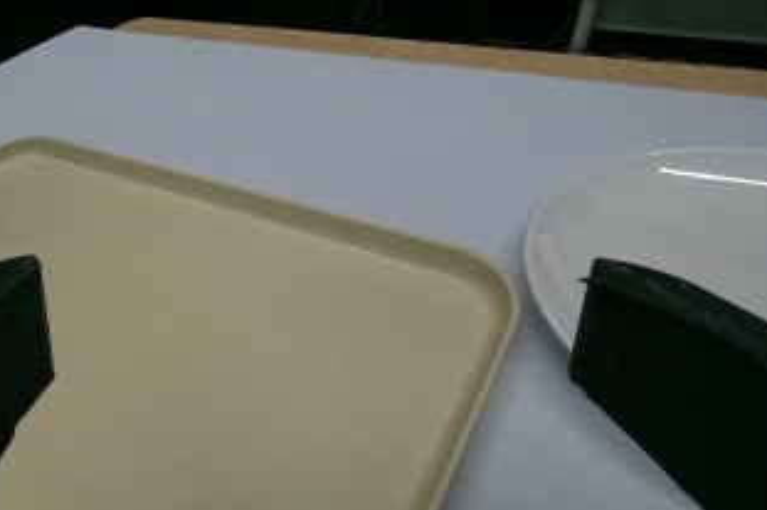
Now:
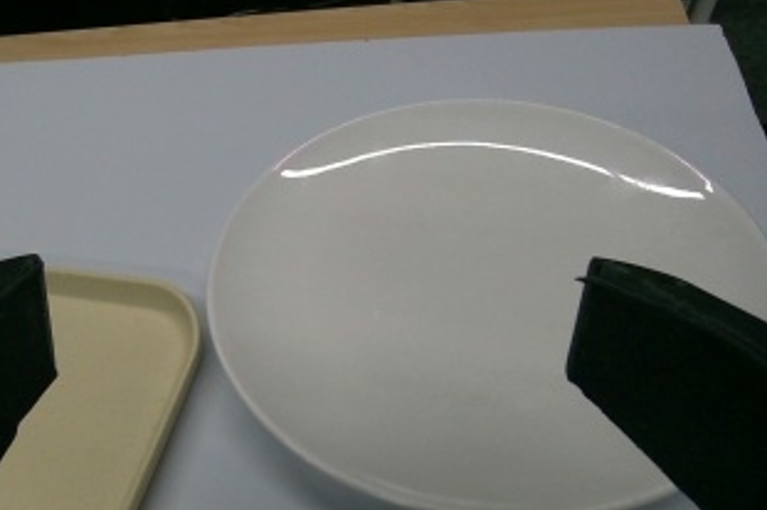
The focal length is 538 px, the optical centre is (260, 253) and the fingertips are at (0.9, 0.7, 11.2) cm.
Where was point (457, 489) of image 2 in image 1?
out of view
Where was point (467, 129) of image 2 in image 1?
out of view
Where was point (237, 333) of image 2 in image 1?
[567, 314]
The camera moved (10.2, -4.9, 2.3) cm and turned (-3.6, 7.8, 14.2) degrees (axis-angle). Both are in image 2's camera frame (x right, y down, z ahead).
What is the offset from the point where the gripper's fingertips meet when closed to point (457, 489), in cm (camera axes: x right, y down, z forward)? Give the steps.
Same point in image 1: out of view, so can't triangulate
Estimated depth: about 15.6 cm
Right of the camera = (x - centre x) * depth / focal length = (457 - 260) * 15.6 / 538 = 5.7 cm
Down from the camera = (y - centre y) * depth / focal length = (489 - 253) * 15.6 / 538 = 6.8 cm
Offset = (right, down, depth) - fingertips = (5.7, 6.8, 15.6) - (0.9, 0.7, 11.2) = (4.8, 6.1, 4.4) cm
Between the fingers? no
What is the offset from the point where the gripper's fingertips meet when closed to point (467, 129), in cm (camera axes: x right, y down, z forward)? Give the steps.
Same point in image 1: out of view, so can't triangulate
Estimated depth: about 26.7 cm
Right of the camera = (x - centre x) * depth / focal length = (467 - 260) * 26.7 / 538 = 10.3 cm
Down from the camera = (y - centre y) * depth / focal length = (129 - 253) * 26.7 / 538 = -6.2 cm
Offset = (right, down, depth) - fingertips = (10.3, -6.2, 26.7) - (0.9, 0.7, 11.2) = (9.4, -6.9, 15.5) cm
Between the fingers? no
